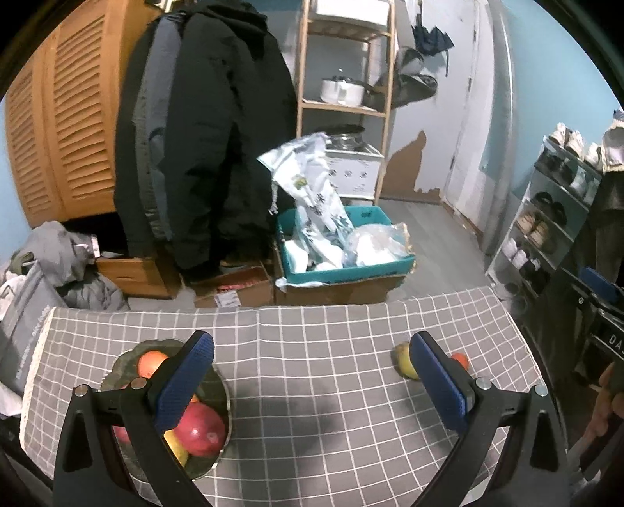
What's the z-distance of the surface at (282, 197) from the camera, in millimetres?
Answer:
The surface at (282, 197) sits about 661 mm away.
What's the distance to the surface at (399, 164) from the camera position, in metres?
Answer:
Its depth is about 1.556 m.
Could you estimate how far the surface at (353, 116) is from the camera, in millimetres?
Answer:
Roughly 883 mm.
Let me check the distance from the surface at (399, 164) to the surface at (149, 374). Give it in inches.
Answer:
Somewhere around 70.8 in.
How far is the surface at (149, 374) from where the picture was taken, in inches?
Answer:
Depth: 10.7 in.
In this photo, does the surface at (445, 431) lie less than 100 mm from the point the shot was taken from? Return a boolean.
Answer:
false
